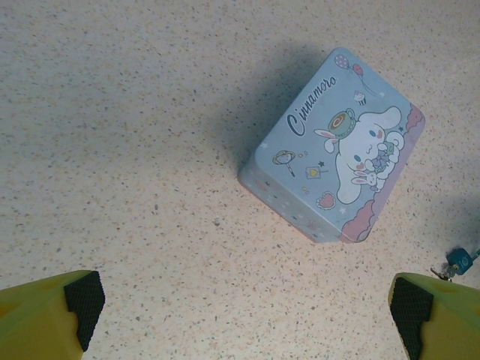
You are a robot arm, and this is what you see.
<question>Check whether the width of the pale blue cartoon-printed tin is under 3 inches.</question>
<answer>no</answer>
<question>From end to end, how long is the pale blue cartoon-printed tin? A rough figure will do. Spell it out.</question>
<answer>seven inches</answer>
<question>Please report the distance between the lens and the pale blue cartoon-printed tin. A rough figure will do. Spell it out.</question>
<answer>eleven inches</answer>
